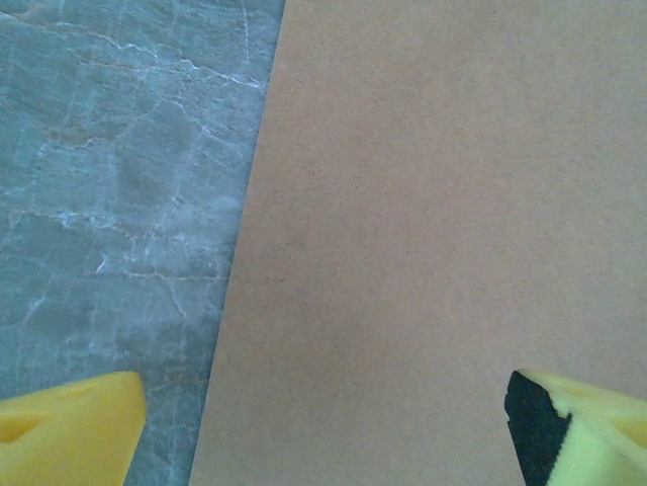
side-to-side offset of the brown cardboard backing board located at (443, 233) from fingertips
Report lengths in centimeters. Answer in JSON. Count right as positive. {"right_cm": 4.3}
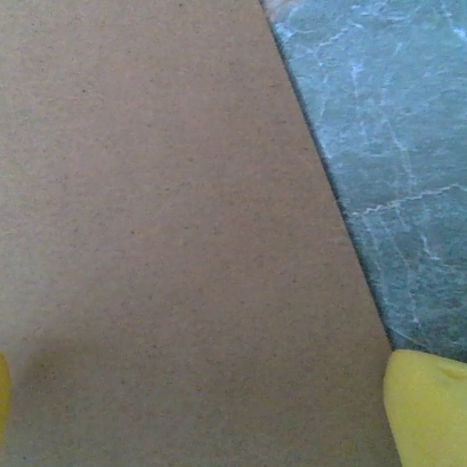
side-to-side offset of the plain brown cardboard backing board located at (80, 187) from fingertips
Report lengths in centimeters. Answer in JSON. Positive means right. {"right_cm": -3.0}
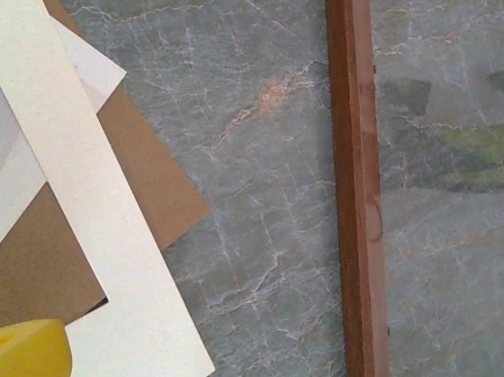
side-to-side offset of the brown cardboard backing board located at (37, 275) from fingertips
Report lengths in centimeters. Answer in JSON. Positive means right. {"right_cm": -8.9}
